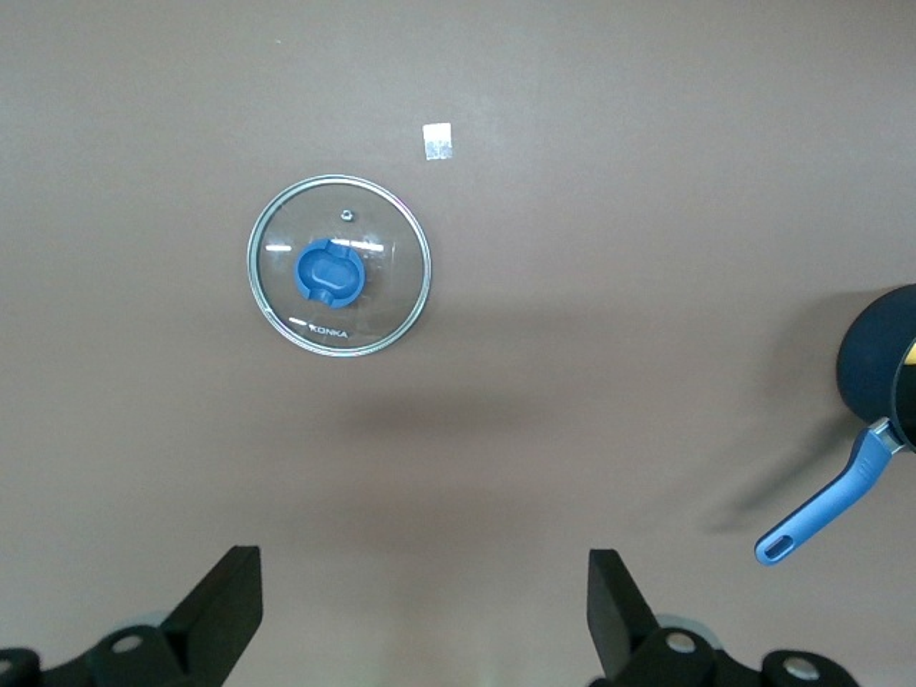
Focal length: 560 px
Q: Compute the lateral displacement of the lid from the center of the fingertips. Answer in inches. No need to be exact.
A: left by 4 in
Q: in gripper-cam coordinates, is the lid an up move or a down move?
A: up
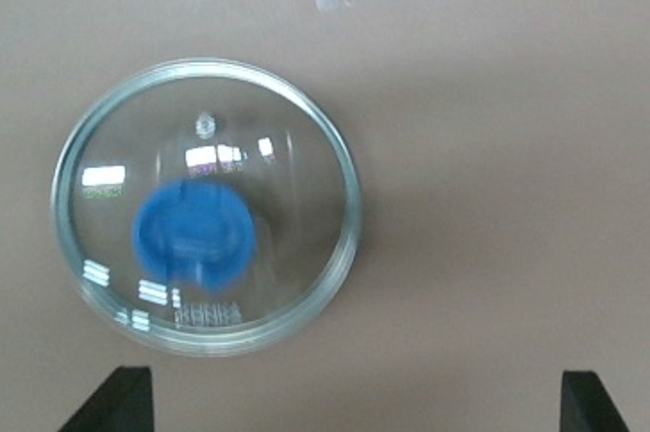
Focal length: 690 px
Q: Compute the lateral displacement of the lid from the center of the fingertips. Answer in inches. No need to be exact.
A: left by 4 in
